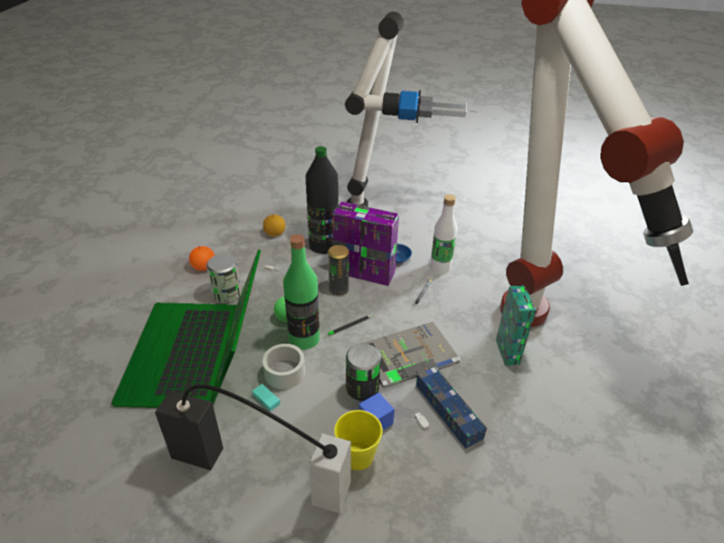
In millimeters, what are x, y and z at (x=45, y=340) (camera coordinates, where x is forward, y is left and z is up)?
(1355, 756, -166)

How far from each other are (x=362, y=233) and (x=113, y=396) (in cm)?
68.7

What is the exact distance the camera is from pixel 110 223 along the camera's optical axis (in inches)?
67.86

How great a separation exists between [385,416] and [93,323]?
0.771 m

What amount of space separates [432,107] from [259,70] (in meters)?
1.487

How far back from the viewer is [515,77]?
268.7cm

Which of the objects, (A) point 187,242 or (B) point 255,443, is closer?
(B) point 255,443

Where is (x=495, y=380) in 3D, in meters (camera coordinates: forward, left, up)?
(1.286, -0.303, -0.247)

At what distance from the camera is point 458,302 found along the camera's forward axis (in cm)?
148.2

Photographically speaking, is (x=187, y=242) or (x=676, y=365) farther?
(x=187, y=242)

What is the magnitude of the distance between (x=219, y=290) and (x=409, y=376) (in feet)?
1.728

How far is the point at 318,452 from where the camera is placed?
978 mm

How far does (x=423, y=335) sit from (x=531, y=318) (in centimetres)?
26.9

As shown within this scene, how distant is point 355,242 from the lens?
1.470 metres

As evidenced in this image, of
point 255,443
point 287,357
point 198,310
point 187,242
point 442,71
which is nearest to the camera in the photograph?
point 255,443

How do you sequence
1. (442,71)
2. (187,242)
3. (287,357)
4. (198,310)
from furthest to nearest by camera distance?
1. (442,71)
2. (187,242)
3. (198,310)
4. (287,357)

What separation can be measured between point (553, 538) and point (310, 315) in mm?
653

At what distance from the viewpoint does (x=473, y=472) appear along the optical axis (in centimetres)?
110.9

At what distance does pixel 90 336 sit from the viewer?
4.490 ft

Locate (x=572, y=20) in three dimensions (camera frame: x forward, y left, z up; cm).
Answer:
(101.3, -37.6, 44.9)

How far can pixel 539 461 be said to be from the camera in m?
1.131

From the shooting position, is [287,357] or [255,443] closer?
[255,443]

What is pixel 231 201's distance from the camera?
72.06 inches
